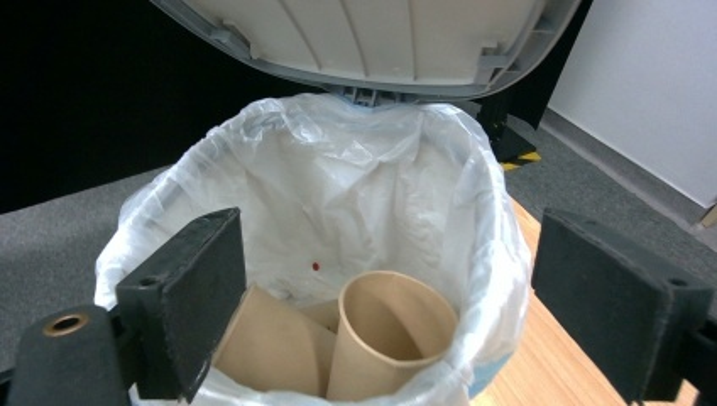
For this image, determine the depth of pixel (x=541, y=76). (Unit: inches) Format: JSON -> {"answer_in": 51.0}
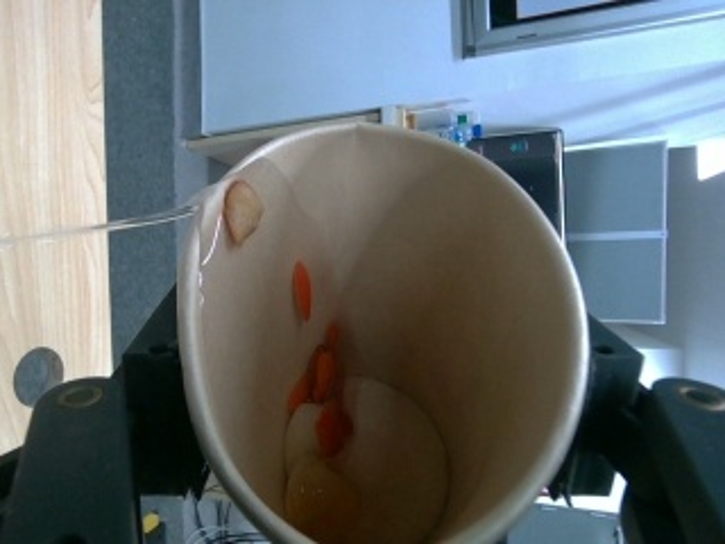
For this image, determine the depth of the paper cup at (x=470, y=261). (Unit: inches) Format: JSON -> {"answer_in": 4.0}
